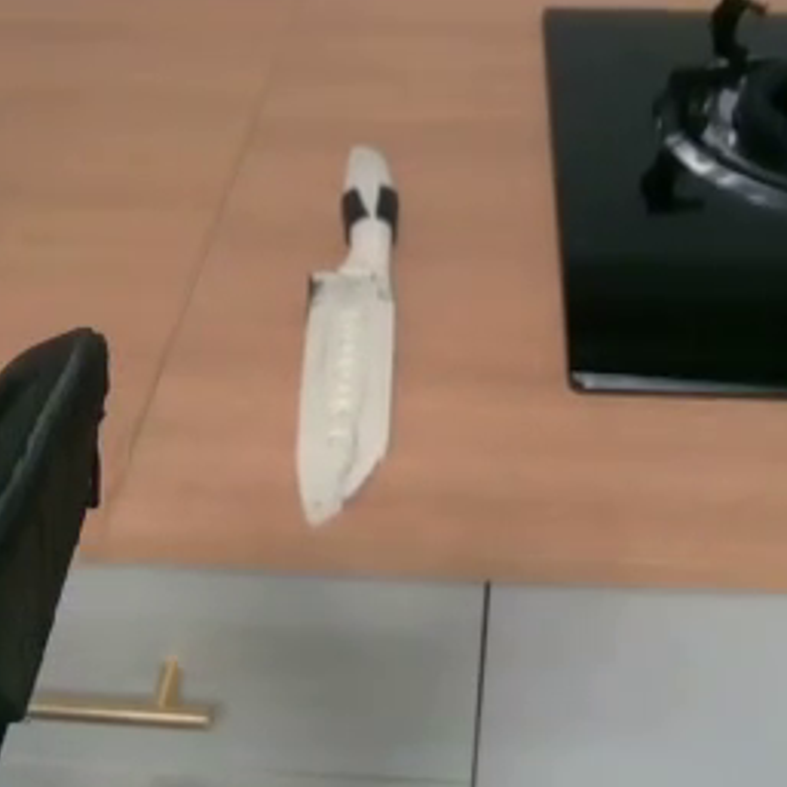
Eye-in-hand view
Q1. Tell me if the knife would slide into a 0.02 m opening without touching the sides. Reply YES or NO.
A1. NO

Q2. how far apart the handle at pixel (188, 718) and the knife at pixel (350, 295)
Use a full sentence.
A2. From the handle at pixel (188, 718) to the knife at pixel (350, 295) it is 0.252 m.

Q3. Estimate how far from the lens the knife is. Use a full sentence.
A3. The z-distance from the camera to the knife is 0.481 m.

